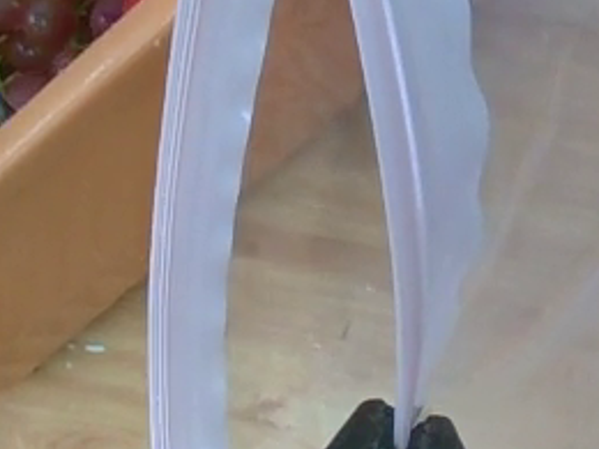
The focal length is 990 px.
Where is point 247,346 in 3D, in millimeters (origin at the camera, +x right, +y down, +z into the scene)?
(-18, 47, 382)

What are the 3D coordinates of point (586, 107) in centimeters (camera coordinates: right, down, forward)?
(10.2, -4.2, 34.4)

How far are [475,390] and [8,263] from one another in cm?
16.3

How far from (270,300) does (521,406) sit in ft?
0.339

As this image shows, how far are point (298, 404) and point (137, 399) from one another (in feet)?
0.220

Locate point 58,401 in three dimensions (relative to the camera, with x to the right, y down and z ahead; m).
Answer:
(-0.094, 0.071, 0.407)

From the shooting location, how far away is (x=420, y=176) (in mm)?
120

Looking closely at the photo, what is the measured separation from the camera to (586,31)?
0.348 metres

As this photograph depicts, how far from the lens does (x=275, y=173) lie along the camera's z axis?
1.263 ft

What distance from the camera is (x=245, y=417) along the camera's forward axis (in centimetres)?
37.7

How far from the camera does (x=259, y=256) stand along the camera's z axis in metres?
0.383

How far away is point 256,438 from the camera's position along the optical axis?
37.4cm

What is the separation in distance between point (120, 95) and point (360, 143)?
0.158 m

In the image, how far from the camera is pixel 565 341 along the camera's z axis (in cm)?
33.6

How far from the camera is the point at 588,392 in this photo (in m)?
0.331

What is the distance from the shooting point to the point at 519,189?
1.143ft
